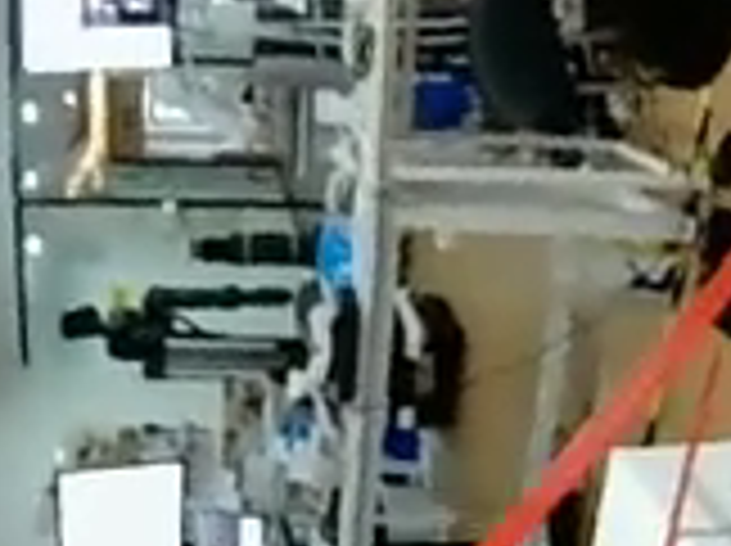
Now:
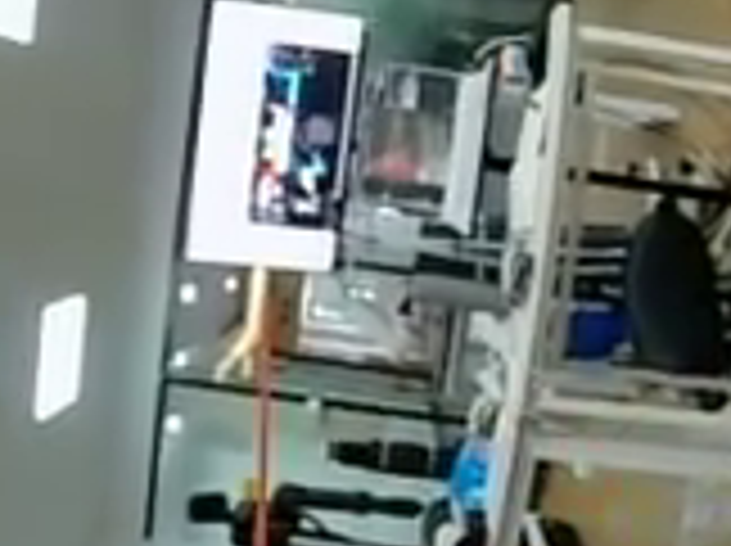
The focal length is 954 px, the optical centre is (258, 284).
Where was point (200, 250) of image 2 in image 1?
[36, 62]
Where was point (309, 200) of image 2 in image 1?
out of view
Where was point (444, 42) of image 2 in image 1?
out of view
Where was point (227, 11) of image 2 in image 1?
out of view
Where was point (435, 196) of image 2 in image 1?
out of view
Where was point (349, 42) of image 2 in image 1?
out of view
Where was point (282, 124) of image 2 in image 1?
out of view
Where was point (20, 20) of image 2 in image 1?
out of view
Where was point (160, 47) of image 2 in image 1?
out of view
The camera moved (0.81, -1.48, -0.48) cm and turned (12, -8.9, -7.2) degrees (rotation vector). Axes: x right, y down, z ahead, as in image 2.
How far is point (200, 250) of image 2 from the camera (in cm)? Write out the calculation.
Match in image 1: (36, 62)
Lens distortion: too large to triangulate
Depth by eye ≈ 222.7 cm
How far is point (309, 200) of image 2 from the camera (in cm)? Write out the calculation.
Match in image 1: out of view, so can't triangulate
Depth by eye ≈ 221.8 cm
